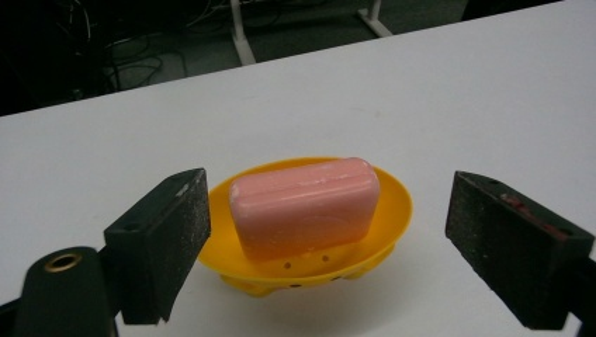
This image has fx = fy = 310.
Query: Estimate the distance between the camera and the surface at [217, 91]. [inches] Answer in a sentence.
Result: It's roughly 12.6 inches from the lens.
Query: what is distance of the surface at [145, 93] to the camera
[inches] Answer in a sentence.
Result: The camera is 12.6 inches from the surface at [145, 93].
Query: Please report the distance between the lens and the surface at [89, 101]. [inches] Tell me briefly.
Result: Maybe 12.3 inches.
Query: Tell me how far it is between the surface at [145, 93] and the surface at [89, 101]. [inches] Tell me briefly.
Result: 2.2 inches or so.
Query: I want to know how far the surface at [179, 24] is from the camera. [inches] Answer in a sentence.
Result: The camera is 64.6 inches from the surface at [179, 24].
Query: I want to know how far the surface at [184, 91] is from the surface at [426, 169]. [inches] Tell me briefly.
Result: Best guess: 9.8 inches.
